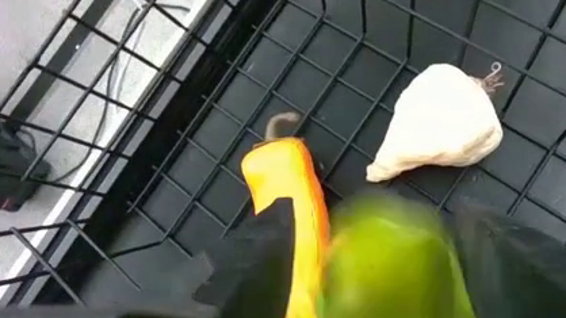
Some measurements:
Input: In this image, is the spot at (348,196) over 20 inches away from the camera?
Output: Nope
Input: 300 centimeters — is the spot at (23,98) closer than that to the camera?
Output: Yep
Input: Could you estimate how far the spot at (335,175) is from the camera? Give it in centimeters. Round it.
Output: 23 centimeters from the camera.
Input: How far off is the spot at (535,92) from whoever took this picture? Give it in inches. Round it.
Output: Estimated at 8 inches.
